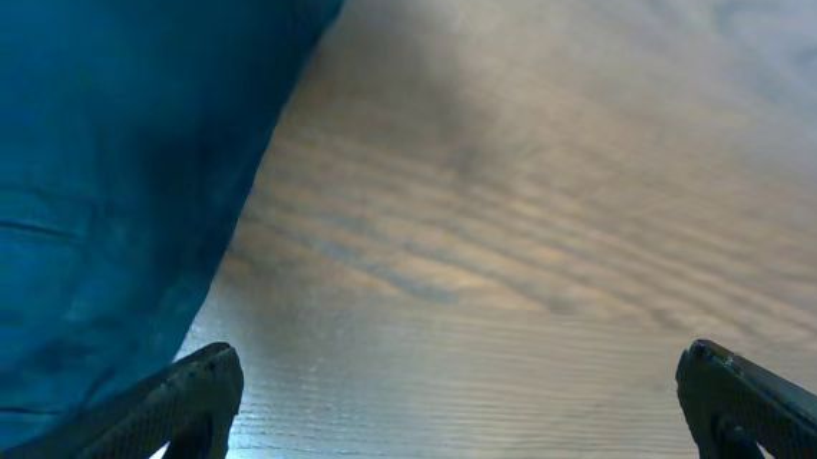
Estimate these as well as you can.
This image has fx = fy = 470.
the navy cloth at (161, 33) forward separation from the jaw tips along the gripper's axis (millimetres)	104
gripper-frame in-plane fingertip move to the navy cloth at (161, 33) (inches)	left: 4.2, then up: 2.1
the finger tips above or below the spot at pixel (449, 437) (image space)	above
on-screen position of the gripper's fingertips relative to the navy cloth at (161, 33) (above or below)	below
